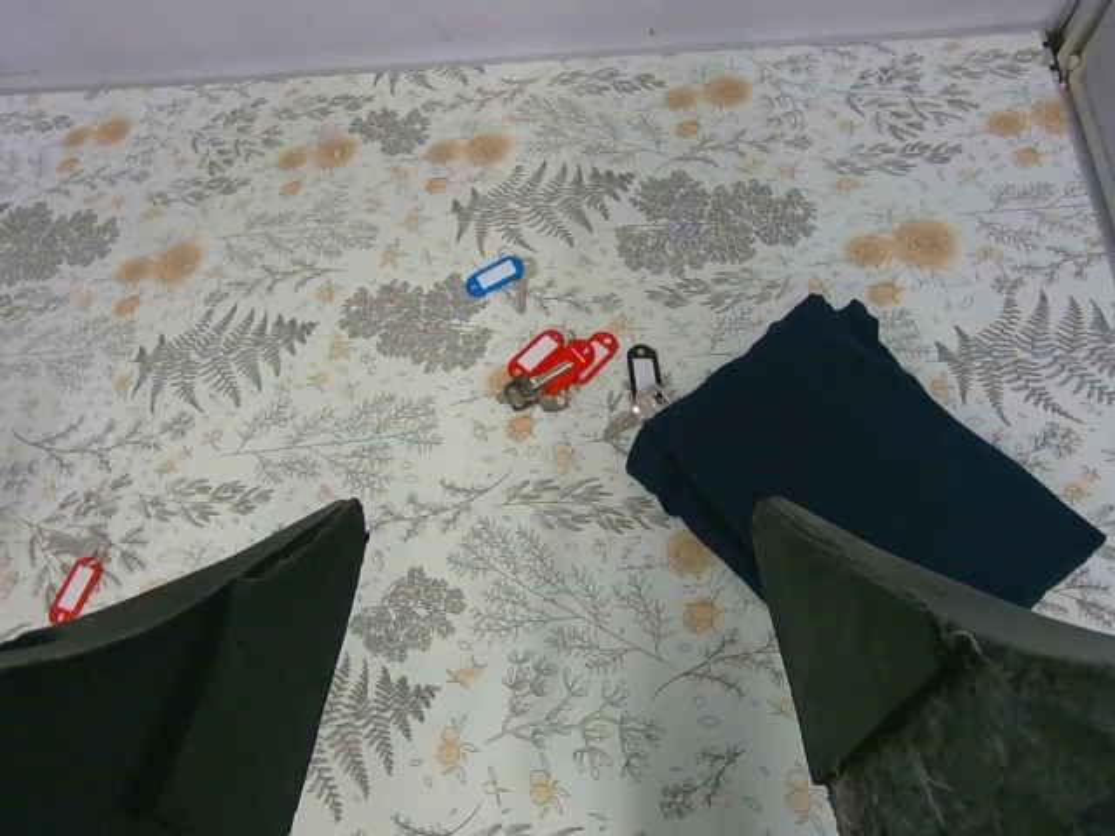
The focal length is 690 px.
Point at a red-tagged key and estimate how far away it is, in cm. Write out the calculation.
Location: (532, 361)
Edge pixels: (518, 375), (561, 335)
Size in pixels = sqrt((561 - 518)**2 + (375 - 335)**2) = 59 px
Physical size ~ 4.4 cm
Distance from the camera = focal length * physical size / size in pixels = 690 * 4.4 / 59 = 51.5 cm
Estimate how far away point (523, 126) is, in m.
0.607
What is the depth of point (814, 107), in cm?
57.1
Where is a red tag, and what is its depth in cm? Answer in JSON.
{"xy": [82, 579], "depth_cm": 47.1}
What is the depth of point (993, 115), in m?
0.540
